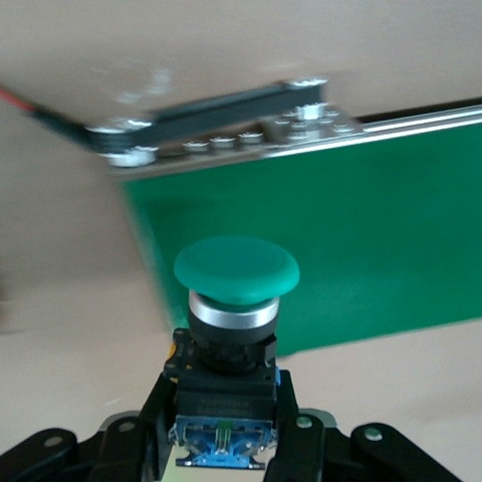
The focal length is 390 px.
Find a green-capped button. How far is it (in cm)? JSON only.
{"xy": [232, 270], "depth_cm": 12.9}
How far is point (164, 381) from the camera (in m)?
0.15
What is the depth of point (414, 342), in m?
0.40
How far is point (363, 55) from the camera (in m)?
0.24
